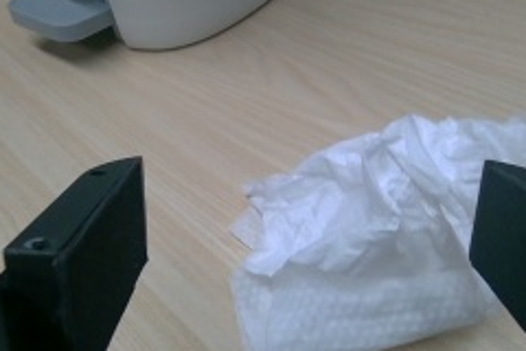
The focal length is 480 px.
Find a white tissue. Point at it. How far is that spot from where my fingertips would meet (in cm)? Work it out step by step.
Where the fingertips would meet: pixel (300, 179), depth ≈ 11.2 cm
White tissue: pixel (353, 281), depth ≈ 15.8 cm
Ahead = object depth − fingertip depth = 15.8 − 11.2 = 4.6 cm
Right of the fingertips ≈ 2.2 cm
Down from the fingertips ≈ 3.7 cm
Distance = √(ahead² + right² + down²) = √(4.6² + 2.2² + 3.7²) = 6.3 cm
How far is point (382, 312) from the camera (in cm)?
15.8
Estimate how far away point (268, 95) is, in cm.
26.9
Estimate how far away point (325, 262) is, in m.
0.158
